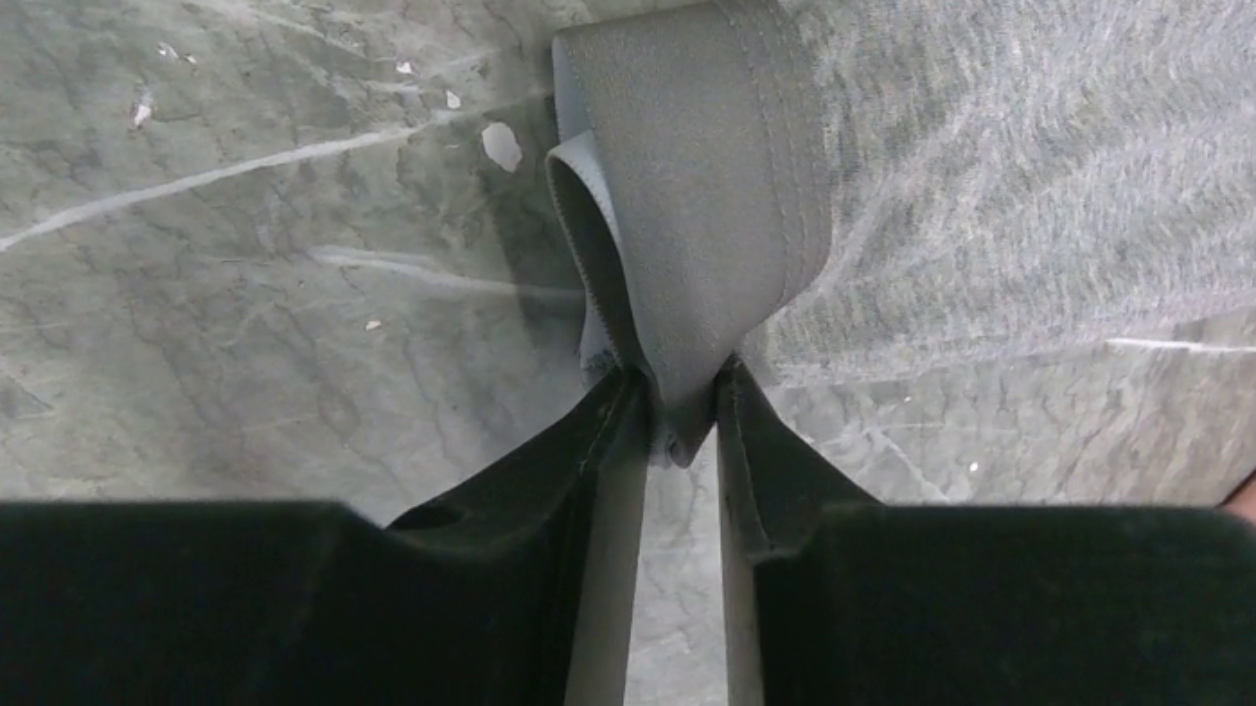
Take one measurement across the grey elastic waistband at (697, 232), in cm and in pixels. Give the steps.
Physical size ≈ 3.9 cm
Opposite edges: (576, 255), (828, 208)
Apparent size = sqrt((828 - 576)^2 + (255 - 208)^2) = 256 px
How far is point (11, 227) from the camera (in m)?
0.102
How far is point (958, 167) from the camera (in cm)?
13.5
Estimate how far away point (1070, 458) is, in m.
0.249
